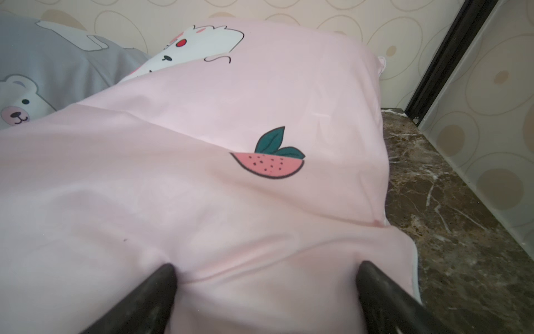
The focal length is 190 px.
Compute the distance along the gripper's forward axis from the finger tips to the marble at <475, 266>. Approximately 6.8 cm
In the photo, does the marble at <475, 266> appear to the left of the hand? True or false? False
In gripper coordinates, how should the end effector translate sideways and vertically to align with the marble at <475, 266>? 21.5 cm right, 8.3 cm down
